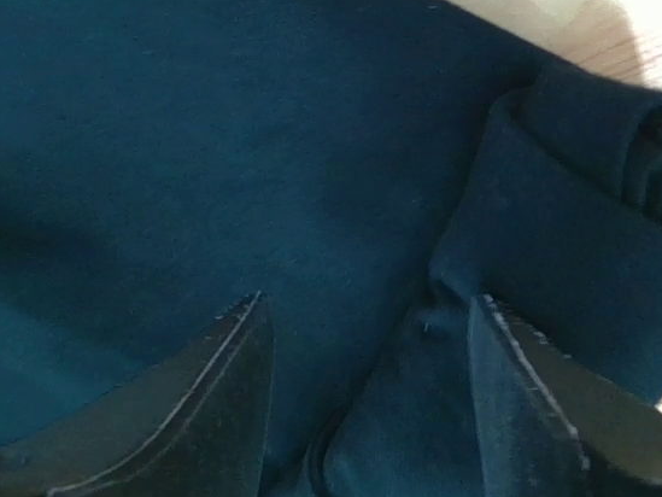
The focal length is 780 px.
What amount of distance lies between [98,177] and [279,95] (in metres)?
0.05

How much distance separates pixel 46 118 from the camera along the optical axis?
0.18 m

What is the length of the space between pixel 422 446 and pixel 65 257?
0.328 feet

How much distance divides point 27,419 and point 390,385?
0.387 ft

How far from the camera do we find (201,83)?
0.17m

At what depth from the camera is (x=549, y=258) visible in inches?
5.52

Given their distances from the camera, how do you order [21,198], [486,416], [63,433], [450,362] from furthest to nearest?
[21,198], [450,362], [486,416], [63,433]

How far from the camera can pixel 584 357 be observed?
0.14 metres

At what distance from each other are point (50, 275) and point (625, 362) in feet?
0.46

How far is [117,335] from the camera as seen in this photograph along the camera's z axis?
0.20m

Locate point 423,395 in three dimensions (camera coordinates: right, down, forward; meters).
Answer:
(0.020, 0.031, 0.165)

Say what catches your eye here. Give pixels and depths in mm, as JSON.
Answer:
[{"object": "t-shirt", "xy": [65, 66], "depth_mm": 173}]

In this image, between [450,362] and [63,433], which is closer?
[63,433]

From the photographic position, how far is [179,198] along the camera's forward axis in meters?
0.18

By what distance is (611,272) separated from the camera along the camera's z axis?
13.6cm

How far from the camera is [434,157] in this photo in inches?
6.36

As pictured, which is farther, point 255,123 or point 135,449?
point 255,123

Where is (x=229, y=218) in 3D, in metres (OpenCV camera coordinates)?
(-0.023, -0.007, 0.182)
